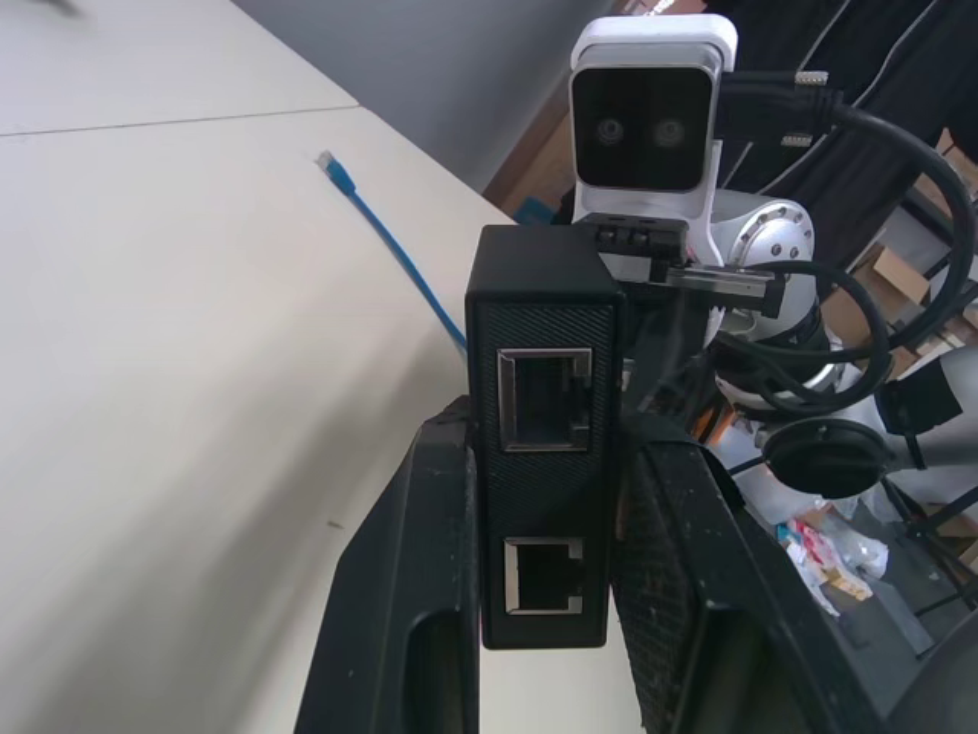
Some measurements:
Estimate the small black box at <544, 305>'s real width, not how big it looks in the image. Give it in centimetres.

Around 2.0 cm, I'd say.

